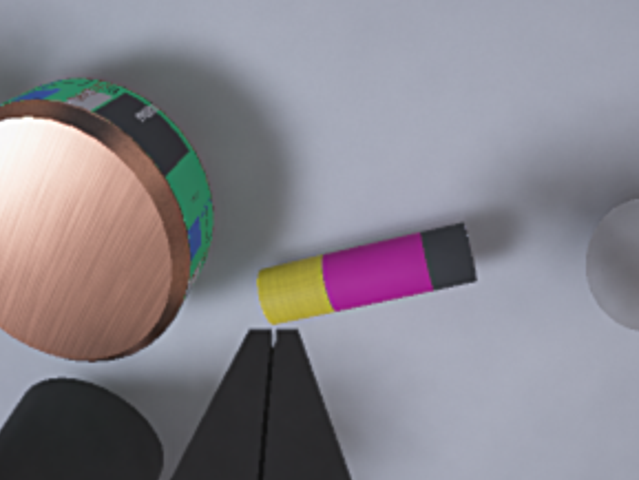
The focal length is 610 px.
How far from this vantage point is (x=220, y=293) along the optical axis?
0.670ft

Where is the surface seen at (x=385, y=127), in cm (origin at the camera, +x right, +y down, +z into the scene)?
(1.9, -3.3, 17.4)

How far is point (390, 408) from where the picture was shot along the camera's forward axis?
0.22 m

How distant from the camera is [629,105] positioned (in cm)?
16.3

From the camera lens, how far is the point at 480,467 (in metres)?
0.23

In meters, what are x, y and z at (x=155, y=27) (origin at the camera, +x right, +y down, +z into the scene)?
(-0.047, -0.062, 0.167)

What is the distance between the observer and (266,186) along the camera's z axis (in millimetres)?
186

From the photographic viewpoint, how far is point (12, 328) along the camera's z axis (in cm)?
17.6

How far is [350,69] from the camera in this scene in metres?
0.17

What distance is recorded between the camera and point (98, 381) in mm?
228
